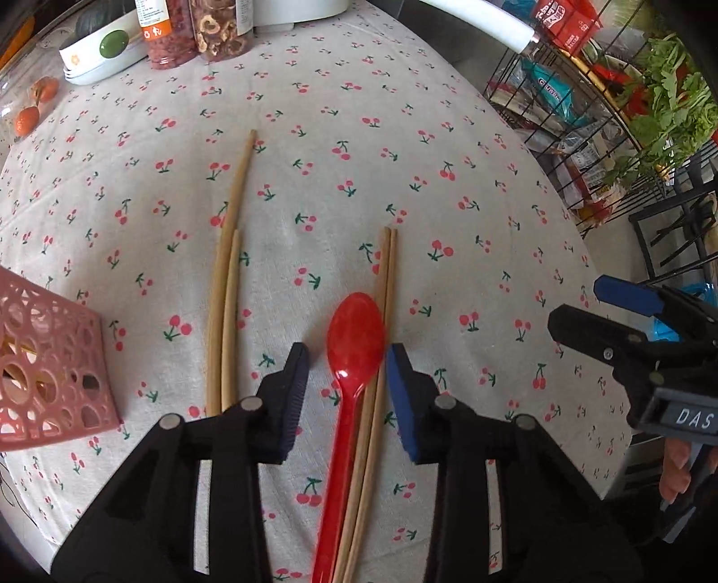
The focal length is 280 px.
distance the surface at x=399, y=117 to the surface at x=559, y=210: 16.0 centimetres.
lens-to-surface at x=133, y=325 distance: 11.3 centimetres.
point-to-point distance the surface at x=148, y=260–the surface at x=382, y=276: 13.0 centimetres.
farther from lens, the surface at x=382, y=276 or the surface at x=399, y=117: The surface at x=399, y=117.
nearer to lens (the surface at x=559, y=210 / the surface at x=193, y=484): The surface at x=193, y=484.
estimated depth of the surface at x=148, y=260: 12.4 centimetres.
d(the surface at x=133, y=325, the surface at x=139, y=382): 3.0 centimetres.
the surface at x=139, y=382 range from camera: 10.5 centimetres.
